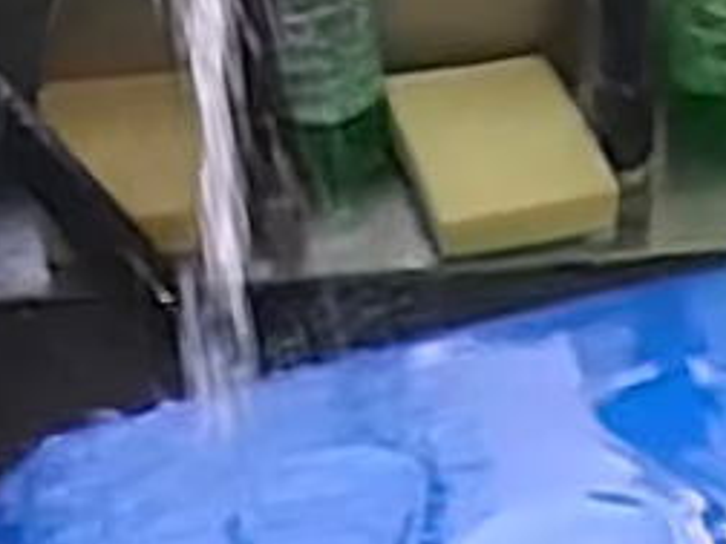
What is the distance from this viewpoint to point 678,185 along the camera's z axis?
3.095 feet

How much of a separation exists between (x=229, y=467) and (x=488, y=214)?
26.5cm

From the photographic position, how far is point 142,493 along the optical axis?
63.0cm

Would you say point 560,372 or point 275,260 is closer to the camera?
point 560,372

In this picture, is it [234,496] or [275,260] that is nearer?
[234,496]

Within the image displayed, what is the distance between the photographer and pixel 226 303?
24.45 inches

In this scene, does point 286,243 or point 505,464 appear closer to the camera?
point 505,464

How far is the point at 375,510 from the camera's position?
58.0cm

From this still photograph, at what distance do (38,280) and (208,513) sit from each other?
32.0 centimetres

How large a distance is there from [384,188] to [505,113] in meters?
0.06

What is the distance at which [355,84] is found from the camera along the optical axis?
2.920 ft

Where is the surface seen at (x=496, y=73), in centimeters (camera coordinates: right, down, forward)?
(5.9, -8.9, 92.3)

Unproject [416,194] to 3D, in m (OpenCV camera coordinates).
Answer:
(0.023, -0.033, 0.885)

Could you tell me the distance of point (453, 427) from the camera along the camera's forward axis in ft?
2.02

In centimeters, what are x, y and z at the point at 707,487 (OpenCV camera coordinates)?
(9.2, 5.8, 55.3)

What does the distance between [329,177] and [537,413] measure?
31.7cm

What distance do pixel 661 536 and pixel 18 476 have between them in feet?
0.76

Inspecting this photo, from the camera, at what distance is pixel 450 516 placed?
0.57 metres

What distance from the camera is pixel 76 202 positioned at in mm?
870

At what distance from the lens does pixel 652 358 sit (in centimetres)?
63.3

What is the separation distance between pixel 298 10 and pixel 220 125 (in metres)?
0.30
